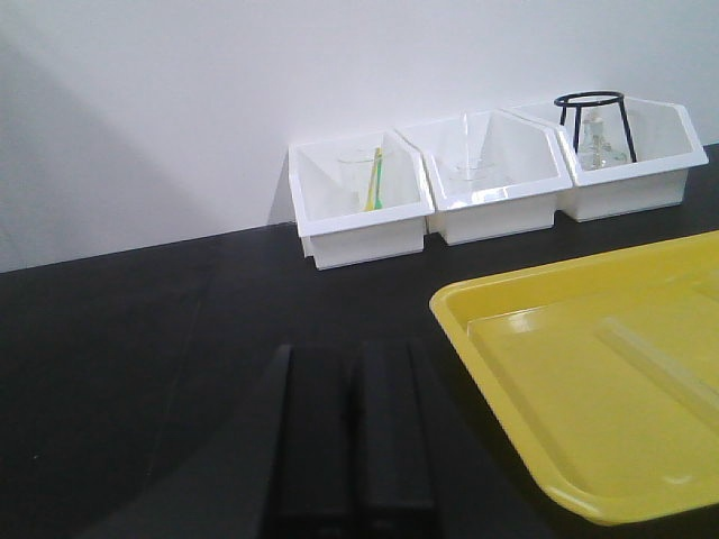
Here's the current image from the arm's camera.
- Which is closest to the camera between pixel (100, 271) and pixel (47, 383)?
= pixel (47, 383)
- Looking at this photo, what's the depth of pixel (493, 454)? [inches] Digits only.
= 13.8
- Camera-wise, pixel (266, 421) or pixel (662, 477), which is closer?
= pixel (266, 421)
